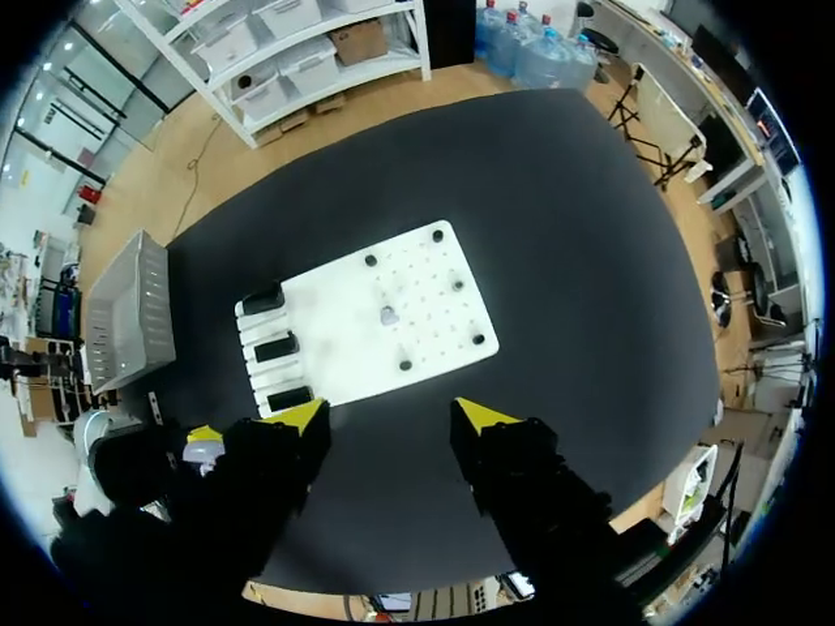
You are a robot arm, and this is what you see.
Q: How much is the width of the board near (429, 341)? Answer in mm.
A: That'd be about 160 millimetres.
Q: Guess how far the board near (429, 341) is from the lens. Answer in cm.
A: I'd estimate 28.7 centimetres.
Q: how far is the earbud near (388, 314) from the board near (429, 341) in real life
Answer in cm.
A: ~5.4 centimetres
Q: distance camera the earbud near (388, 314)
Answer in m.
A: Its depth is about 0.268 metres.
